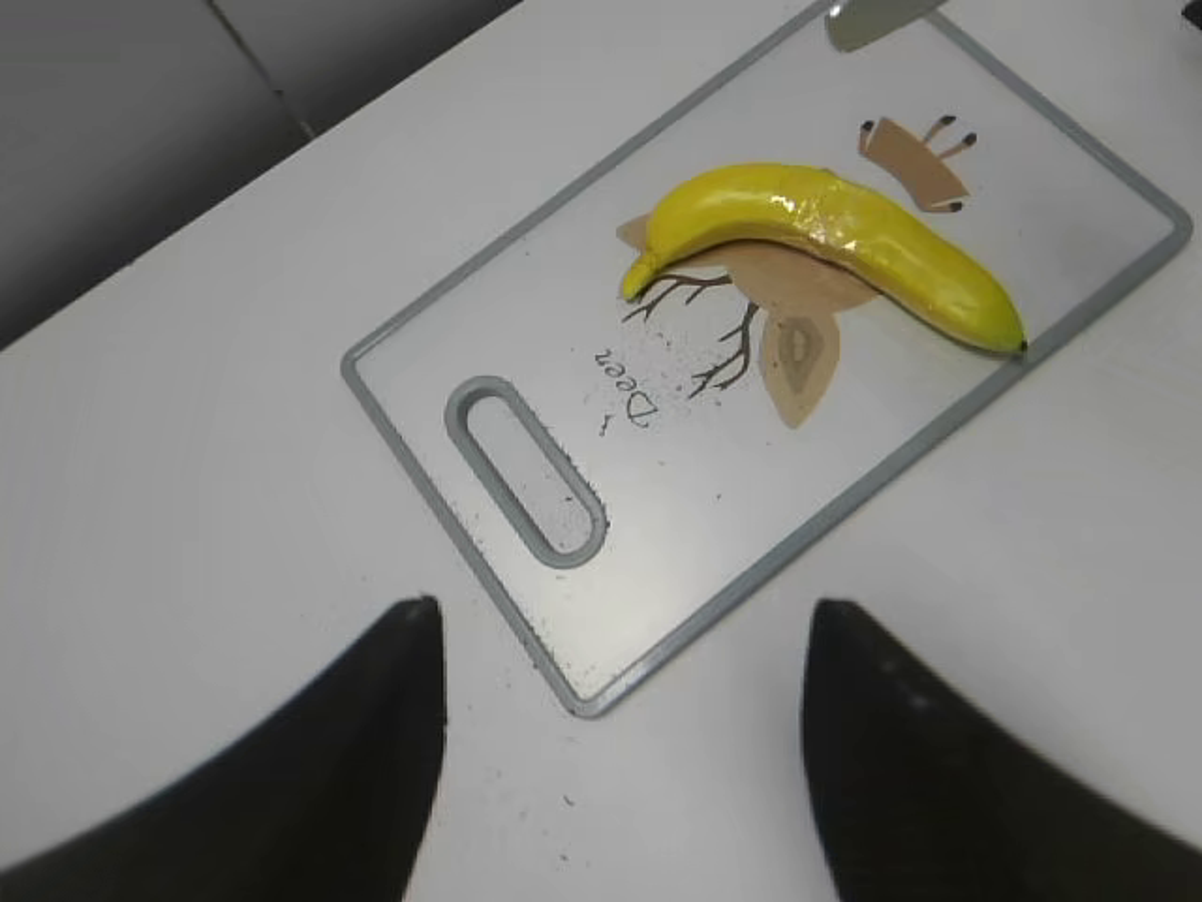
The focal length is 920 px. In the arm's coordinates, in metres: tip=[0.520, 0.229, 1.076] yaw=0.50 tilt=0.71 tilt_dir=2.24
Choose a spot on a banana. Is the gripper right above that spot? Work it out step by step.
Banana: at (802, 207)
Going straight down, the gripper lands at: (713, 725)
Gap right in the picture ≈ 0.049 m
Gap up in the picture ≈ 0.230 m
Picture right, in the arm's axes = (cos(yaw), sin(yaw)) = (cos(0.50), sin(0.50)) = (0.878, 0.479)
Picture up, in the arm's axes = (-sin(yaw), cos(yaw)) = (-0.479, 0.878)
Move = gap right × picture right + gap up × picture up = 0.049 × (0.878, 0.479) + 0.230 × (-0.479, 0.878) = (-0.067, 0.225) m
Goal = tip + move = (0.520, 0.229) + (-0.067, 0.225) = (0.453, 0.454) m
Length of the move = √((-0.067)² + 0.225²) = 0.235 m
Lined up (within 0.02 m)? 0.235 ≥ 0.02, so no
